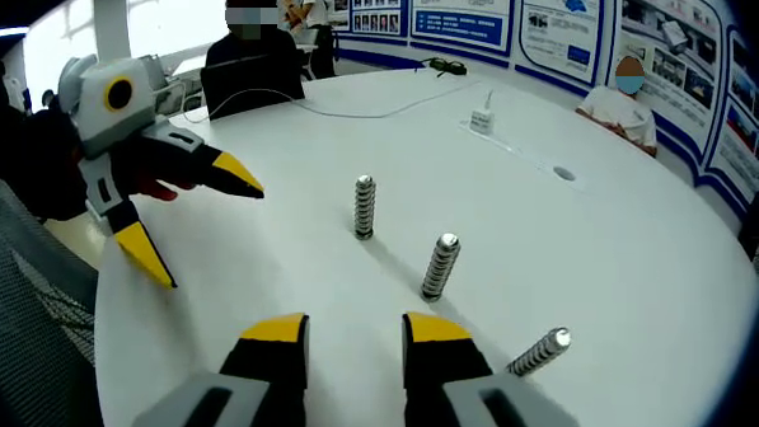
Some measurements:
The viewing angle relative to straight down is 50 deg.
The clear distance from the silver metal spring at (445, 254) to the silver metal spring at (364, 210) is 67mm.
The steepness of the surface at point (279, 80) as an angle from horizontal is 81 deg.
